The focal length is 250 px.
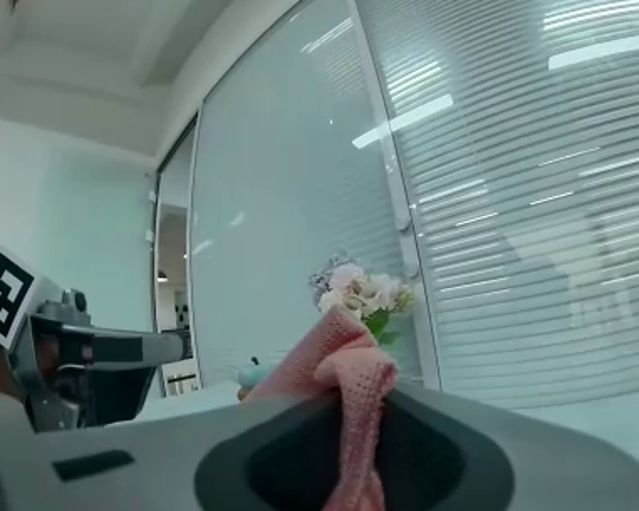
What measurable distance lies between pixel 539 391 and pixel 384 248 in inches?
16.07

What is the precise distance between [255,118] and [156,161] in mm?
1502

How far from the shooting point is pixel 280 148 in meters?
0.805

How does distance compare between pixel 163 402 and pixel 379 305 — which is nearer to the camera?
pixel 379 305

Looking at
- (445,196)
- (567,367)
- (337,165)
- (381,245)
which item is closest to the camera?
(567,367)

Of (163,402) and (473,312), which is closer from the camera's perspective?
(473,312)

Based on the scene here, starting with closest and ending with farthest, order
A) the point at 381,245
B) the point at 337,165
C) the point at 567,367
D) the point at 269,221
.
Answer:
the point at 567,367, the point at 381,245, the point at 337,165, the point at 269,221

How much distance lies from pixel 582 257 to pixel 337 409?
1.473 feet

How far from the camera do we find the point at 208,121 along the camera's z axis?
4.144 ft

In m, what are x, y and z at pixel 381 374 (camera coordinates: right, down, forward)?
(0.024, 0.048, 0.093)

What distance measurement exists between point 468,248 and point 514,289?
0.108 m

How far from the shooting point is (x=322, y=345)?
0.109 metres

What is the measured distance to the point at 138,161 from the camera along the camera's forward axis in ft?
6.018

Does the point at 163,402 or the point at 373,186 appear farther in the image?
the point at 163,402

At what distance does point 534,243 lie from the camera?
329mm

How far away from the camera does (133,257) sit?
5.688ft

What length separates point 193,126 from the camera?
1.549 meters

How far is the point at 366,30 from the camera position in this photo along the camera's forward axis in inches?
24.10

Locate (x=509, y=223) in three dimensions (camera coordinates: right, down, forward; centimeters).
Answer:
(32.5, -5.7, 36.0)

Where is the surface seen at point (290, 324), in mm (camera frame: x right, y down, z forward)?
(-85, 198, 720)

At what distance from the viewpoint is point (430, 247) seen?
45.7 cm

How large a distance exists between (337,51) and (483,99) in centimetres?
52.7

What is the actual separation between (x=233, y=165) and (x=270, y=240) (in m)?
0.430
